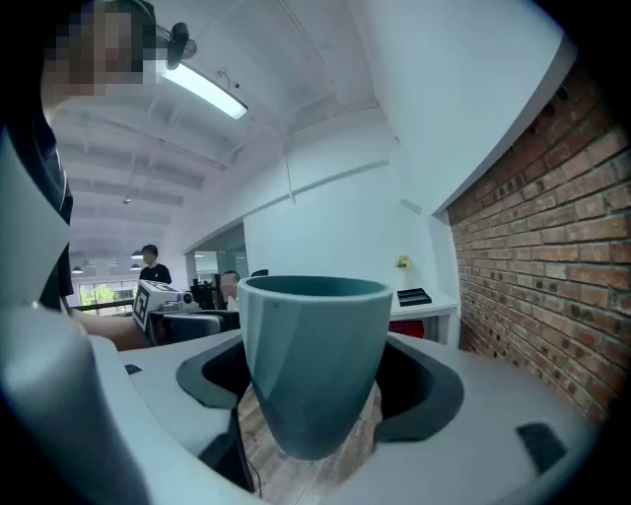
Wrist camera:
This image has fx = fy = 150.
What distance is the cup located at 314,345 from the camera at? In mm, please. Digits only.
57

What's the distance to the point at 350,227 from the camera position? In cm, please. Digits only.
152.2

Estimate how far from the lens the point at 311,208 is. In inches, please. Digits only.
67.6

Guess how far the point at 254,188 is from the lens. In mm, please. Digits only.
2059

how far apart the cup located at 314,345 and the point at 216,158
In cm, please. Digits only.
318.3

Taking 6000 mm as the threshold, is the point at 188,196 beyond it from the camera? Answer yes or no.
No.

